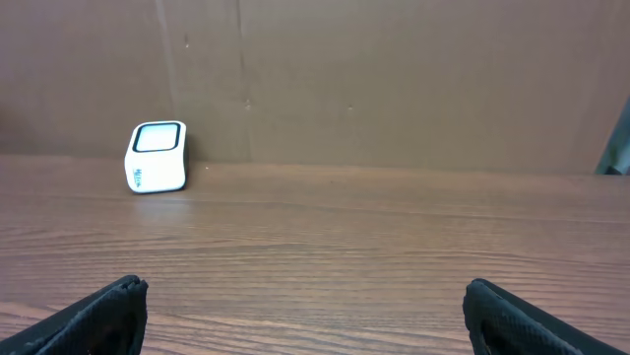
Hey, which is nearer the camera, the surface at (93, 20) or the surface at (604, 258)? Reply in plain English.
Going with the surface at (604, 258).
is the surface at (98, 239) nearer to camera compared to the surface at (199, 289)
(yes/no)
No.
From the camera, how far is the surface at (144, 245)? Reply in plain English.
I'd say 0.407 m.
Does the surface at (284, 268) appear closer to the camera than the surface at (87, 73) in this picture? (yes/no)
Yes.
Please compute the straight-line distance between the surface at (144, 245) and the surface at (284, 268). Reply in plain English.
About 0.188 m.
